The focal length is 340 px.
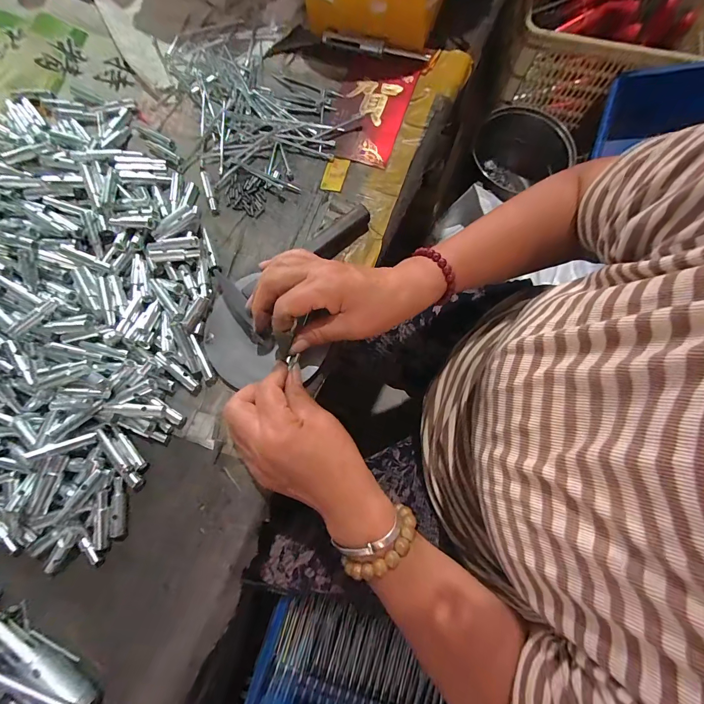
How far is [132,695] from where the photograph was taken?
0.281 meters

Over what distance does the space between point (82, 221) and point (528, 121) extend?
3.843ft

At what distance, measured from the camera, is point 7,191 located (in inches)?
14.70

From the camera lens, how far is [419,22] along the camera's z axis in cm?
40.4

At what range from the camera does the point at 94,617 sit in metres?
0.332

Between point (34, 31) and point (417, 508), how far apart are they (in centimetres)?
79.2

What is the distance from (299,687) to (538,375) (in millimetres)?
593

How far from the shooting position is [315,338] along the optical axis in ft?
0.998

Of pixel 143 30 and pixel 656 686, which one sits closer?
pixel 656 686

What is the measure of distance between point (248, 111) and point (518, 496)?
0.495m

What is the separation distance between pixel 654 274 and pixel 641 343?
5.3 centimetres

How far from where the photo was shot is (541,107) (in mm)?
1111

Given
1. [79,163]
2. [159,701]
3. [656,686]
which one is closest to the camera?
[656,686]

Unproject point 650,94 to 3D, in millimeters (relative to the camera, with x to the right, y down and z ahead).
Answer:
(869, -750, 990)

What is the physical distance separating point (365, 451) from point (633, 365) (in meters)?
0.775

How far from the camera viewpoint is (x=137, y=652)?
0.290 m

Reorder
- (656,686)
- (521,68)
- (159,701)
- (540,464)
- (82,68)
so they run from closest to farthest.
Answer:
(656,686), (540,464), (159,701), (82,68), (521,68)

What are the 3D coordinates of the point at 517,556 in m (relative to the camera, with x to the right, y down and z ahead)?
(0.127, 0.157, 0.262)

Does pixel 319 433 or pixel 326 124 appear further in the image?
pixel 326 124

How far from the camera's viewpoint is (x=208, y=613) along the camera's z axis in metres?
0.296

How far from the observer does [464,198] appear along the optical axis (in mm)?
873

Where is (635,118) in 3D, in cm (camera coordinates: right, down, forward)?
(89.8, -74.0, 107.7)
